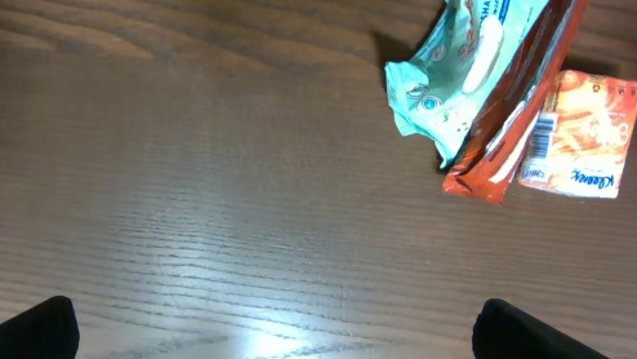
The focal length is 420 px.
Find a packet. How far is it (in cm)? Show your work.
Pixel: (583, 129)
Edges: (566, 194), (595, 76)
Apparent size = √((595 − 566)² + (194 − 76)²) = 122 px
Real size ≈ 7.2 cm
Depth = focal length × real size / apparent size = 420 × 7.2 / 122 = 24.8 cm
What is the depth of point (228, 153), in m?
0.275
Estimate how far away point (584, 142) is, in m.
0.251
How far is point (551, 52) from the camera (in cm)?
24.8
